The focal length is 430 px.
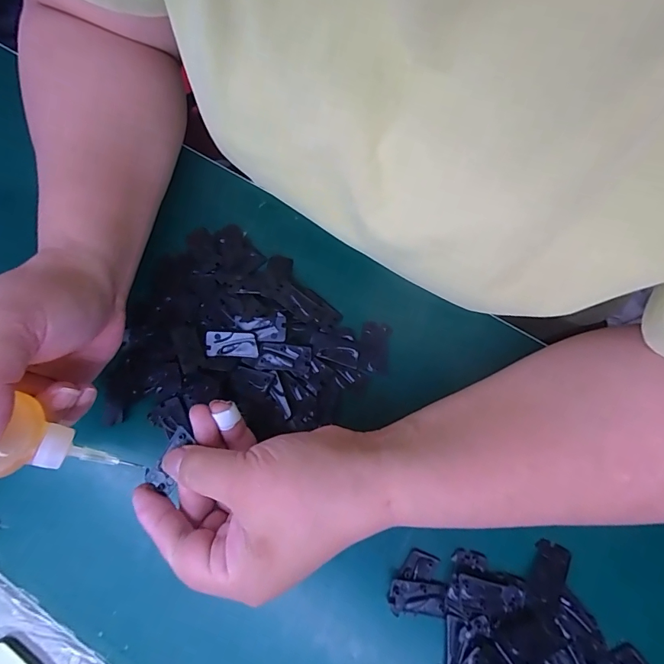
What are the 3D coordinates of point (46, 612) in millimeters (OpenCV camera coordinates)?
(-169, 165, 252)

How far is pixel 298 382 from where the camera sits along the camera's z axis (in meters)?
0.28

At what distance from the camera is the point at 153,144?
27.9 cm

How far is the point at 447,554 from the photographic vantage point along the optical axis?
0.856 ft

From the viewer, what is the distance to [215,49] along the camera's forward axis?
7.95 inches

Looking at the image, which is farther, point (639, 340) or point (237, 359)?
point (237, 359)

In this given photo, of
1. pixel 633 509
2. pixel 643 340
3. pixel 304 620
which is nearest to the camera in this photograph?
pixel 633 509

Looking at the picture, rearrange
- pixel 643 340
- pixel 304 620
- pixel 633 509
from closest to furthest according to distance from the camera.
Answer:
pixel 633 509 → pixel 643 340 → pixel 304 620

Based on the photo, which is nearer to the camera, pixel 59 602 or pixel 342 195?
pixel 342 195

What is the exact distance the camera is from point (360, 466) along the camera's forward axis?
20.0cm

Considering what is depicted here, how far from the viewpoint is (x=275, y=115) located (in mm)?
216

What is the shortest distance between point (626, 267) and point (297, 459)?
6.23 inches

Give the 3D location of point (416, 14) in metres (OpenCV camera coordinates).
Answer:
(0.030, -0.115, 0.154)

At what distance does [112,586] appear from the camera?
0.840ft

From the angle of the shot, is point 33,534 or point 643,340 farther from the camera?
point 33,534

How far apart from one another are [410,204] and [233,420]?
0.486ft

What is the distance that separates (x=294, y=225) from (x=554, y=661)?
304 millimetres

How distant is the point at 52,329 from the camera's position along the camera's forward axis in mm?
197

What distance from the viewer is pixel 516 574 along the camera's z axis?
0.26m

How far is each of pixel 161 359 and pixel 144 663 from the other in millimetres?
174

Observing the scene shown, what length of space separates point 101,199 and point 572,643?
36.4cm

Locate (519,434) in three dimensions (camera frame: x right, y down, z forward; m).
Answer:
(0.087, 0.048, 0.208)

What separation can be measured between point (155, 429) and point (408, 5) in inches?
10.34
